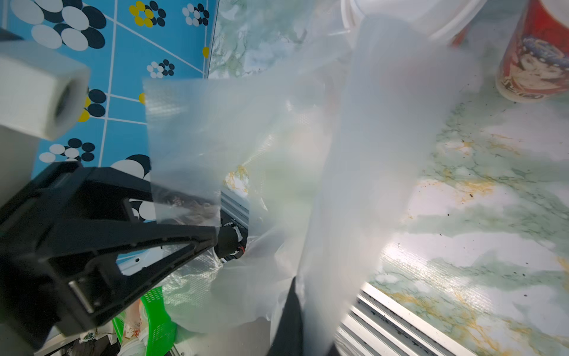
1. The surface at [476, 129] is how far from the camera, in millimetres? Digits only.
233
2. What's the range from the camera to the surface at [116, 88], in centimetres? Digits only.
44.4
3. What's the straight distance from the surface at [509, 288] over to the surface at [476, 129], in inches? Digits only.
6.7
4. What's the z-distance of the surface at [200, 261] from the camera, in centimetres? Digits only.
16.5
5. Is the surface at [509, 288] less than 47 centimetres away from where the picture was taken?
yep
